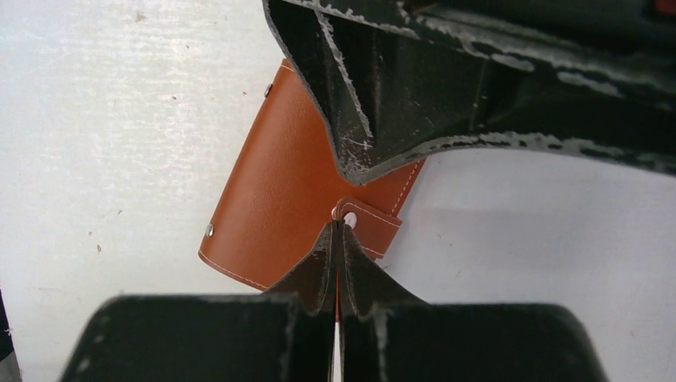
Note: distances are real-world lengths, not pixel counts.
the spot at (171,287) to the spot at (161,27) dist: 132 mm
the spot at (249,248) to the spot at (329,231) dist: 53 mm
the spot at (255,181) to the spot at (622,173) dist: 189 mm
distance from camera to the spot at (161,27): 152 mm
